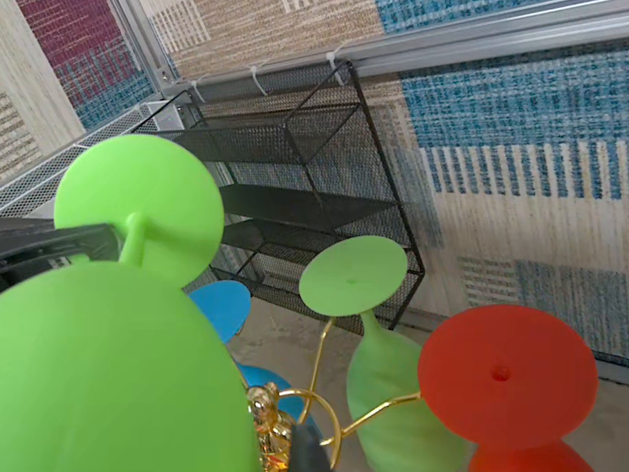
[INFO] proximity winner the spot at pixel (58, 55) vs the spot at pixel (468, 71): The spot at pixel (468, 71)
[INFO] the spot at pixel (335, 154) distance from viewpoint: 66.6 cm
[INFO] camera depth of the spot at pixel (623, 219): 50.0 cm
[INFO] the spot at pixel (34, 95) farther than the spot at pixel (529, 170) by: 10.7 cm
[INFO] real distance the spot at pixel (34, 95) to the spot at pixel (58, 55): 6.9 cm
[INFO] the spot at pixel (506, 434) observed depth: 21.4 cm
